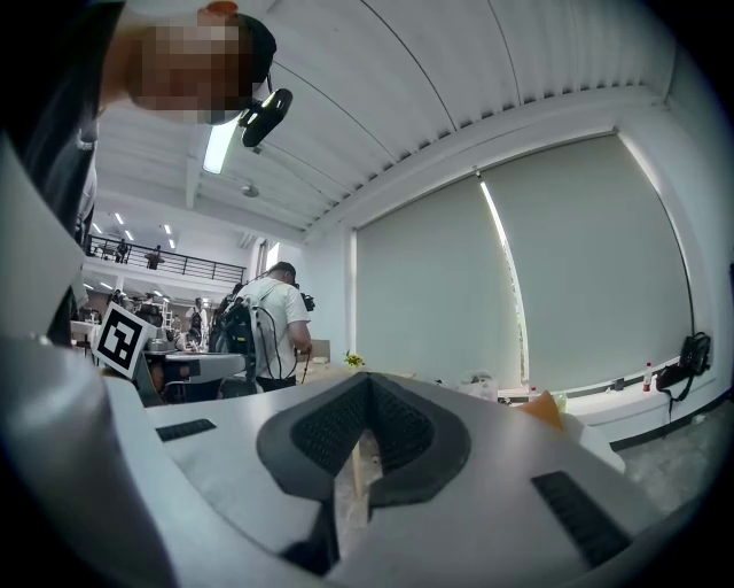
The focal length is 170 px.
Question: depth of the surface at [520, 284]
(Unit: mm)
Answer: The surface at [520, 284] sits about 1108 millimeters away.

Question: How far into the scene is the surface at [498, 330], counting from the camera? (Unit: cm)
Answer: 121.0 centimeters from the camera.

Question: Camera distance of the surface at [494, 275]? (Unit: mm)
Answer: Around 1279 millimeters.

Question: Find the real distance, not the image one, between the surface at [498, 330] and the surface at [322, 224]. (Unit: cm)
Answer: 271.4 centimeters

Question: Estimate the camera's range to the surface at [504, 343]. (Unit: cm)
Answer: About 116.4 centimeters.

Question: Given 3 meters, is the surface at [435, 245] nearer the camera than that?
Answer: Yes

